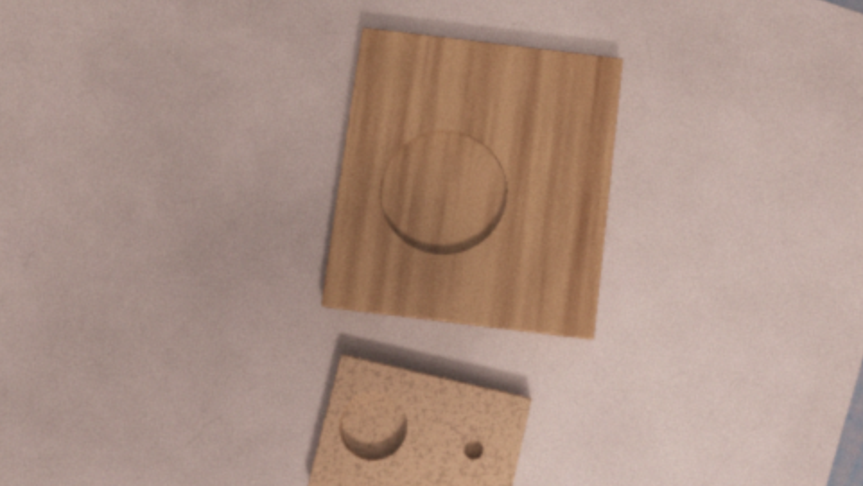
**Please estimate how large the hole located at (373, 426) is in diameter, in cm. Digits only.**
2.4

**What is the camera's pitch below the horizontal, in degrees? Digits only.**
80

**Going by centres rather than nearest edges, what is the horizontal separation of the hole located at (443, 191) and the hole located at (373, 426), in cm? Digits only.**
8.7

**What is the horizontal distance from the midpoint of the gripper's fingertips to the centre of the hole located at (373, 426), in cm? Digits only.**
3.3

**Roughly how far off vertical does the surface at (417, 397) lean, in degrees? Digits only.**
90

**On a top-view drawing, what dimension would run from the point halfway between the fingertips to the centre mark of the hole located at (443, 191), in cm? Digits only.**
9.3

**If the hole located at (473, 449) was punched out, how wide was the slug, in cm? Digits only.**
0.7

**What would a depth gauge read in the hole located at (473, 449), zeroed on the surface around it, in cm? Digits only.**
0.6

